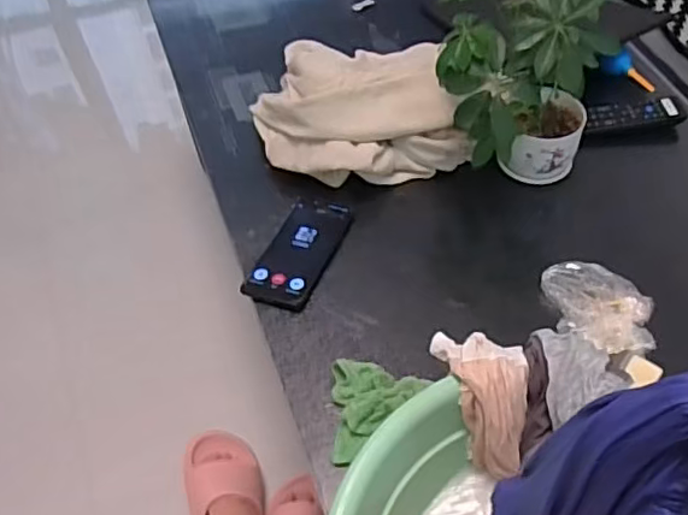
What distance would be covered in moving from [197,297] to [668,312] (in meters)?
0.892

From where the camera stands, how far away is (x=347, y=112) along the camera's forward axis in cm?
86.6

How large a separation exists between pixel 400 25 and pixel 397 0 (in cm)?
5.0

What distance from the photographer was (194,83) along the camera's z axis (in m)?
1.072

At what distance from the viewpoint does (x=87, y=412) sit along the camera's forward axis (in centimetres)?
126.4

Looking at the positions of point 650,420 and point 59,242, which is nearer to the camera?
point 650,420

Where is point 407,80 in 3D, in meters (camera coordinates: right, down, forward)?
(0.085, -0.219, 0.884)

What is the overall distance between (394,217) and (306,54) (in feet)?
0.793

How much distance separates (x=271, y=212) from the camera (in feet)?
3.015

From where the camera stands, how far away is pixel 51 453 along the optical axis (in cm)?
123.2

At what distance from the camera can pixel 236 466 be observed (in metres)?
1.071

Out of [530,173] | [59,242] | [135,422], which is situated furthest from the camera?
[59,242]

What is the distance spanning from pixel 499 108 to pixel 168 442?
876 millimetres

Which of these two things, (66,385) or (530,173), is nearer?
(530,173)

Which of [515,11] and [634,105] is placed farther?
[634,105]

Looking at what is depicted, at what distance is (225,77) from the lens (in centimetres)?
108.5

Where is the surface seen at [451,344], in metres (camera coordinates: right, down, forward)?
(0.096, 0.078, 0.600)

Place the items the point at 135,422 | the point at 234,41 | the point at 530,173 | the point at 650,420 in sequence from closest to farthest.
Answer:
the point at 650,420, the point at 530,173, the point at 234,41, the point at 135,422

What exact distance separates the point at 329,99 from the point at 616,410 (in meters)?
0.626

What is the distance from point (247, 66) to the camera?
110.2cm

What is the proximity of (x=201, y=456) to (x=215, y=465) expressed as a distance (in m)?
0.023

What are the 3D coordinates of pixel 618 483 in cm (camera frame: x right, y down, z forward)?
(14.2, 11.7, 33.1)

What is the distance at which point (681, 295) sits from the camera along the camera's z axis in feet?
3.212
